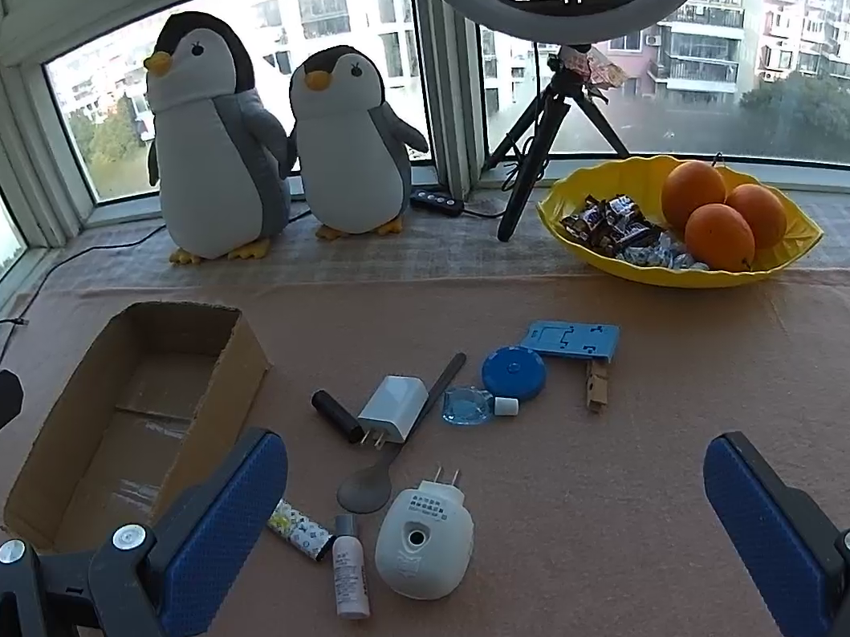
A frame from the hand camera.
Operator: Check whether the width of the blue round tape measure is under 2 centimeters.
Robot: no
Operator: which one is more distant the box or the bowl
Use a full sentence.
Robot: Of the box and the bowl, the one sitting further away is the bowl.
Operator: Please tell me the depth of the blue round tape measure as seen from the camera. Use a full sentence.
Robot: From the viewpoint of this photo, the blue round tape measure is 38.4 centimeters away.
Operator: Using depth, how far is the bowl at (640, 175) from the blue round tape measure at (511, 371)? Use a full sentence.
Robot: The bowl at (640, 175) and the blue round tape measure at (511, 371) sit about 30.5 centimeters from each other.
